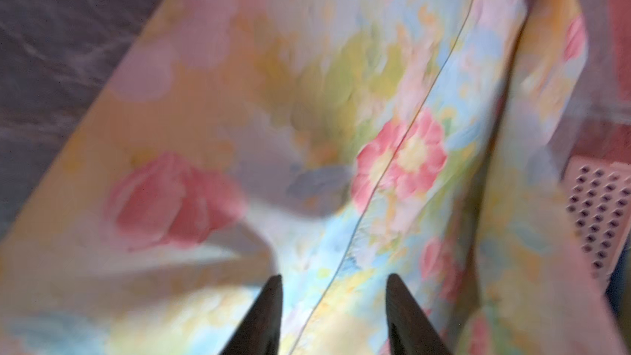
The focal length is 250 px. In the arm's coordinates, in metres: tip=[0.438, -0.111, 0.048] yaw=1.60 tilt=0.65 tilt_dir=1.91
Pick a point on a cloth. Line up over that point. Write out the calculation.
Cloth: pixel (281, 141)
Spot straight below the gripper: (305, 253)
Gap right in the picture ~ -0.011 m
Gap up in the picture ~ 0.052 m
Picture right, in the arm's axes = (cos(yaw), sin(yaw)) = (cos(1.60), sin(1.60)) = (-0.029, 1.000)
Picture up, in the arm's axes = (-sin(yaw), cos(yaw)) = (-1.000, -0.029)
Move = gap right * picture right + gap up * picture up = -0.011 * (-0.029, 1.000) + 0.052 * (-1.000, -0.029) = (-0.052, -0.013) m
Goal = tip + move = (0.438, -0.111) + (-0.052, -0.013) = (0.386, -0.124) m
Distance to move = sqrt((-0.052)**2 + (-0.013)**2) = 0.054 m
Lined up to begin with (within 0.02 m)? 0.054 >= 0.02, so no
